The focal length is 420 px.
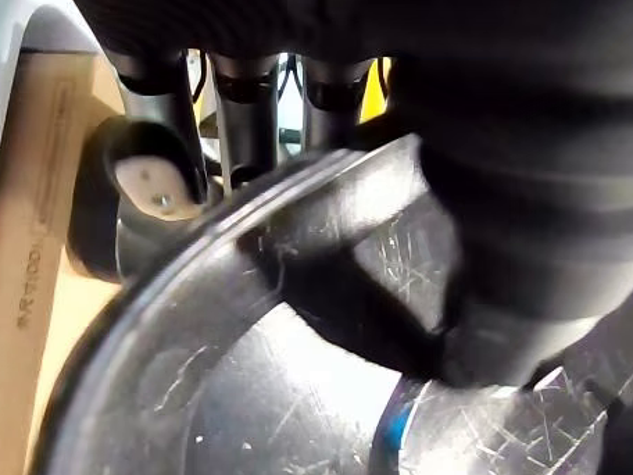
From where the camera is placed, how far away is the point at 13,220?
0.972ft

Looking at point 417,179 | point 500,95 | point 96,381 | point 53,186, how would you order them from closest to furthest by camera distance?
point 500,95 < point 96,381 < point 417,179 < point 53,186

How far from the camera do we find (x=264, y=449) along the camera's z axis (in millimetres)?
129

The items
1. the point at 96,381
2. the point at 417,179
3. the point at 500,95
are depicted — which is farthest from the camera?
the point at 417,179

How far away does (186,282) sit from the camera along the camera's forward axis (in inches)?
3.56

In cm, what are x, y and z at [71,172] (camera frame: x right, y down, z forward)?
(-16.6, -4.3, 30.0)

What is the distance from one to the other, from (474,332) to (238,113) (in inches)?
3.54

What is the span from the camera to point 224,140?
13.6 cm

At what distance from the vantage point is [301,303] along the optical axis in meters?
0.122

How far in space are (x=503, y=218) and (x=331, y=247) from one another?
5.5 centimetres

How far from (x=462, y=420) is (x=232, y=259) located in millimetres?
92

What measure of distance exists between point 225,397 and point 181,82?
0.292 feet

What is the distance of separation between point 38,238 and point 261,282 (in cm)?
25.2

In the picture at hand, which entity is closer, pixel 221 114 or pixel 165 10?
pixel 165 10

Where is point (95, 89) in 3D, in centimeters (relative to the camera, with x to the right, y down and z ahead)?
(-15.4, -10.3, 30.9)

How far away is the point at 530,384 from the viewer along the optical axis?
0.421ft

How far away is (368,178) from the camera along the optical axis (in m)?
0.108

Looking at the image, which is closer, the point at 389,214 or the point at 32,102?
the point at 389,214

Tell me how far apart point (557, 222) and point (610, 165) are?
1.2cm

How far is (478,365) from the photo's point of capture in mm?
115

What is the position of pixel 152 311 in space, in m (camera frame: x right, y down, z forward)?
(-0.034, 0.015, 0.088)

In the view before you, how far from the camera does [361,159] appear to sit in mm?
103

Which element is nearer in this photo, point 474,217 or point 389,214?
point 474,217
